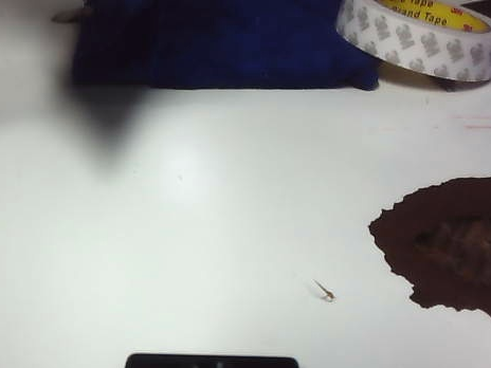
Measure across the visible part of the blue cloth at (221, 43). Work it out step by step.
Actual size ≈ 20.0 cm
Endpoints: (78, 43), (350, 44)
Size in pixels = √((350 - 78)² + (44 - 43)²) = 272 px
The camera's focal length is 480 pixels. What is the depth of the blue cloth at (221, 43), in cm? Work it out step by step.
Distance = focal length × actual size / size in pixels = 480 × 20.0 / 272 = 35.3 cm
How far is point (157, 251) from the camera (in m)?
0.197
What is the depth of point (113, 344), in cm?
16.4
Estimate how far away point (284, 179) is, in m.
0.234
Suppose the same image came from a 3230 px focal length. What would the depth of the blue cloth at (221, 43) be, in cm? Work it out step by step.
Distance = focal length × actual size / size in pixels = 3230 × 20.0 / 272 = 237.5 cm
